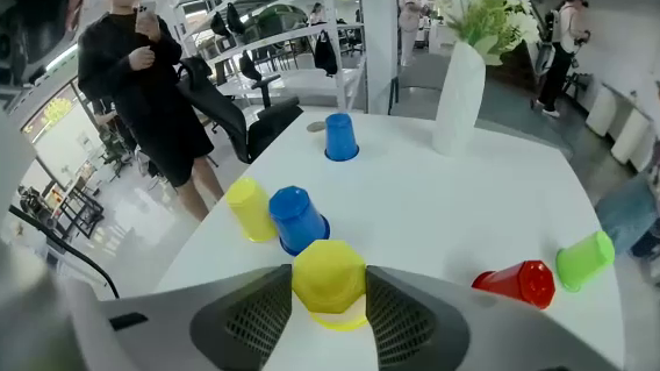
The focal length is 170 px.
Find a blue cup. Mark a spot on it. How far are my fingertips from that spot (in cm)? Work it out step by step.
Where the fingertips would meet: pixel (319, 264), depth ~ 10.7 cm
Blue cup: pixel (299, 223), depth ~ 18.9 cm
Forward = object depth - fingertip depth = 18.9 - 10.7 = 8.2 cm
Right of the fingertips ~ -2.8 cm
Down from the fingertips ~ -0.7 cm
Total distance = sqrt(forward**2 + right**2 + down**2) = sqrt(8.2**2 + (-2.8)**2 + (-0.7)**2) = 8.7 cm
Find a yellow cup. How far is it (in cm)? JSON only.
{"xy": [248, 199], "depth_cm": 20.6}
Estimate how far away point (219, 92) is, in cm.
101.6
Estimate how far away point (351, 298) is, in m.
0.10
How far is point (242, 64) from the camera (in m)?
1.19
